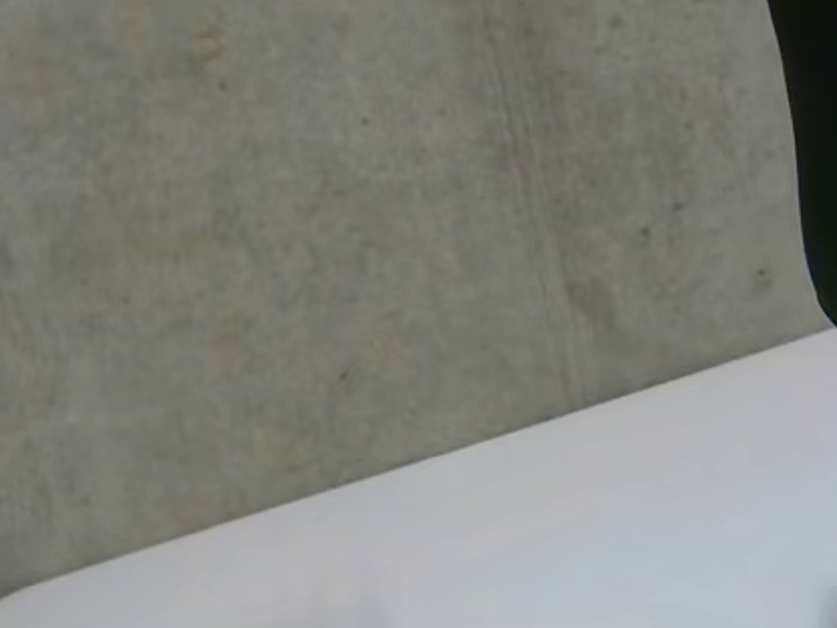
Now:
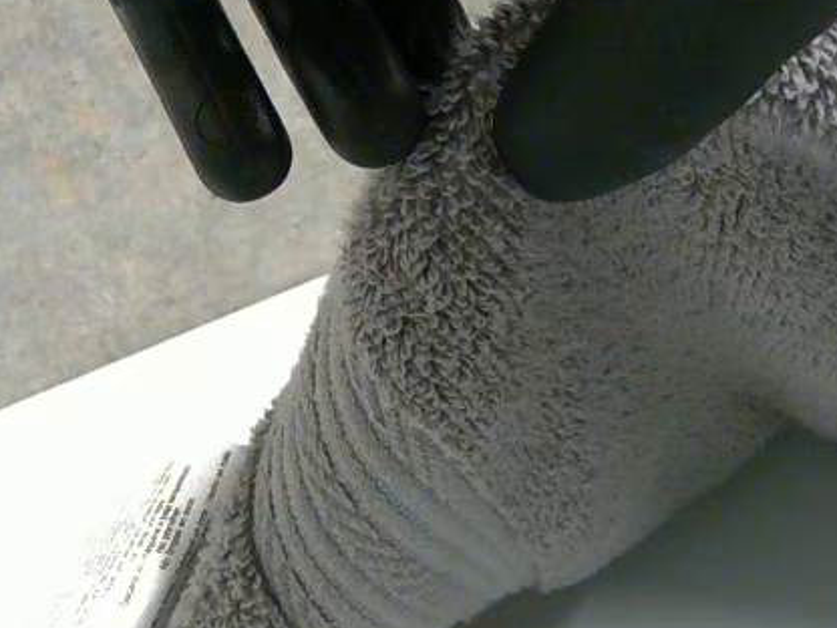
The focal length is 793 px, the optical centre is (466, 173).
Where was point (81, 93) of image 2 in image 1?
[241, 277]
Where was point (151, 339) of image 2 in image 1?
[270, 501]
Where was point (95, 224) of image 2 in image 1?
[236, 393]
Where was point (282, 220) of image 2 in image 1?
[400, 403]
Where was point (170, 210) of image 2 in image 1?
[302, 386]
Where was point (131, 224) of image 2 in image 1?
[267, 396]
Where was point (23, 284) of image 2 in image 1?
[166, 442]
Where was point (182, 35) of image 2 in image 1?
moved
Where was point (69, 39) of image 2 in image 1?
[237, 229]
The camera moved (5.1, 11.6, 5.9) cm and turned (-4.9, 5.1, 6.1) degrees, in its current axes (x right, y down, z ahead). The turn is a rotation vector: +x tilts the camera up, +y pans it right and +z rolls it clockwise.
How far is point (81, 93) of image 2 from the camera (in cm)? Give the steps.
Match in image 1: (241, 277)
Lens distortion: small
Corrected for the turn = (241, 277) rotated by (4.9, -5.1, -6.1) degrees = (174, 238)
Disparity in y = 238 - 93 = 145 px
Pixels from centre = 238 - 173 = 65 px
Depth = (focal length × move down - pixels from centre × move ahead) / disparity = (793 × 11.6 - 65 × 5.9) / 145 = (9198.8 - 383.5) / 145 = 8815.3 / 145 = 60.8 cm
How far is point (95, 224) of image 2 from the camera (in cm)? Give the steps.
Match in image 1: (236, 393)
Lens distortion: small
Corrected for the turn = (236, 393) rotated by (4.9, -5.1, -6.1) degrees = (185, 354)
Disparity in y = 354 - 224 = 130 px
Pixels from centre = 354 - 173 = 181 px
Depth = (focal length × move down - pixels from centre × move ahead) / disparity = (793 × 11.6 - 181 × 5.9) / 130 = (9198.8 - 1067.9) / 130 = 8130.9 / 130 = 62.5 cm
